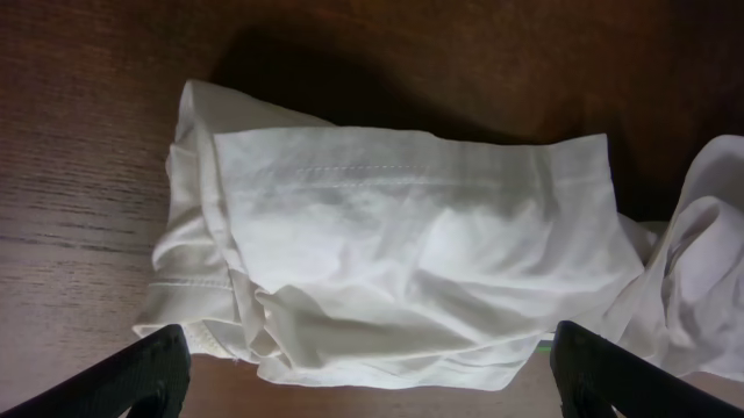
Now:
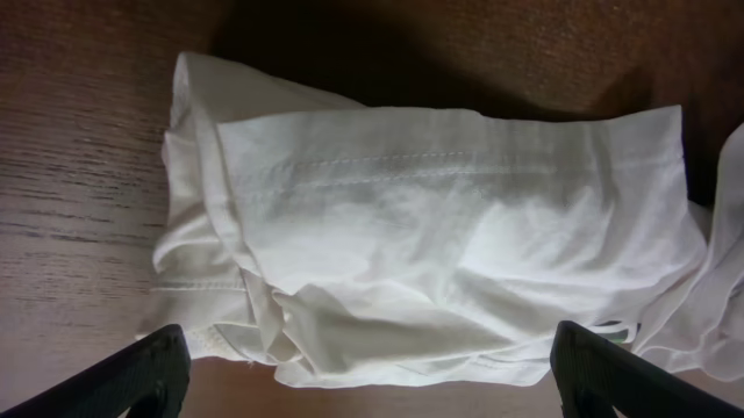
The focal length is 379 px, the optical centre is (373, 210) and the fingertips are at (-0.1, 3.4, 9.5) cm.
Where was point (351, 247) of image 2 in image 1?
[323, 245]
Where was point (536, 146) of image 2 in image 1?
[485, 164]
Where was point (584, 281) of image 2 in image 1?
[533, 285]
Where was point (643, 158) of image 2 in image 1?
[577, 177]
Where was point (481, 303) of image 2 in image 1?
[442, 304]
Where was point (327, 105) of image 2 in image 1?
[305, 124]
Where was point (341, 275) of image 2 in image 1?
[316, 276]
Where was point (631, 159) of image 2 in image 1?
[568, 178]
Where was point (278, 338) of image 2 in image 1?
[260, 334]
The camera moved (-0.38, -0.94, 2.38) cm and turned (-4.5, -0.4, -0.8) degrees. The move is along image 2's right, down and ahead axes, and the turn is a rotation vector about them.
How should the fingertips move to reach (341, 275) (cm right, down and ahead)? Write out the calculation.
Same point in image 1: (316, 276)
Lens distortion: small
Without the rotation = (316, 276) rotated by (4.5, 0.4, 0.8) degrees = (319, 245)
Disparity in y = 245 - 275 = -30 px
Pixels from centre = 245 - 210 = 35 px
Depth = (focal length × move down - pixels from centre × move ahead) / disparity = (379 × (-0.94) - 35 × 2.38) / (-30) = (-356.26 - 83.3) / (-30) = -439.56 / (-30) = 14.7 cm
Right of the camera = (x - centre x) × depth / focal length = (341 - 373) × 14.7 / 379 = -1.2 cm
Down from the camera = (y - centre y) × depth / focal length = (275 - 210) × 14.7 / 379 = 2.5 cm
Offset = (right, down, depth) - fingertips = (-1.2, 2.5, 14.7) - (-0.1, 3.4, 9.5) = (-1.1, -0.9, 5.2) cm
If I closed now, would that point be between the fingertips? no
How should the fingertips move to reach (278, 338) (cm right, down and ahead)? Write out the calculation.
Same point in image 1: (260, 334)
Lens distortion: small
Without the rotation = (260, 334) rotated by (4.5, 0.4, 0.8) degrees = (264, 300)
Disparity in y = 300 - 338 = -38 px
Pixels from centre = 300 - 210 = 90 px
Depth = (focal length × move down - pixels from centre × move ahead) / disparity = (379 × (-0.94) - 90 × 2.38) / (-38) = (-356.26 - 214.2) / (-38) = -570.46 / (-38) = 15.0 cm
Right of the camera = (x - centre x) × depth / focal length = (278 - 373) × 15.0 / 379 = -3.8 cm
Down from the camera = (y - centre y) × depth / focal length = (338 - 210) × 15.0 / 379 = 5.1 cm
Offset = (right, down, depth) - fingertips = (-3.8, 5.1, 15.0) - (-0.1, 3.4, 9.5) = (-3.7, 1.7, 5.5) cm
If I closed now, would that point be between the fingertips? no
